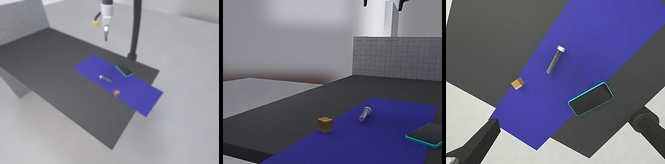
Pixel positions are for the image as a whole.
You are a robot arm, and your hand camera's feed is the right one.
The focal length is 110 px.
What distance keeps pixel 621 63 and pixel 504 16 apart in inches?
15.59

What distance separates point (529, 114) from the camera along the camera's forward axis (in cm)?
45.8

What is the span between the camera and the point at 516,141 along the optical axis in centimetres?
145.1

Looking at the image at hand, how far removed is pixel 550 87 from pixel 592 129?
0.794ft

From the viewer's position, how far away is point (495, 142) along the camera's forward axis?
1.49 m

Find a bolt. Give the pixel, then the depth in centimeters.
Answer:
[555, 58], 35.9 centimeters

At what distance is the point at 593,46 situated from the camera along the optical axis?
14.04 inches

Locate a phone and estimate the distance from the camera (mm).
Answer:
(591,99), 406 mm

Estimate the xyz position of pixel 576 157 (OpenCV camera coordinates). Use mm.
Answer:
(265, 967, 1460)

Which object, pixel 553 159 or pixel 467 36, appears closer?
pixel 467 36

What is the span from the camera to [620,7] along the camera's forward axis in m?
0.32

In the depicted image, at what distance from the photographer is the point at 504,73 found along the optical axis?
1.347 ft

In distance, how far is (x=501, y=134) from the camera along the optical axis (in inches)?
56.27

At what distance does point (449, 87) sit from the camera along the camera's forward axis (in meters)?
1.27

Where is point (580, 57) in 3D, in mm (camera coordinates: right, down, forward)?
(82, -81, 370)

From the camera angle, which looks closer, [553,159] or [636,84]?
[636,84]

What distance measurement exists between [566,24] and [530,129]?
420 millimetres

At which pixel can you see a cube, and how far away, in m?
(518, 83), 0.386 m

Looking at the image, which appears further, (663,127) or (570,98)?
(663,127)

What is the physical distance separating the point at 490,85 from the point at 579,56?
1.118 ft
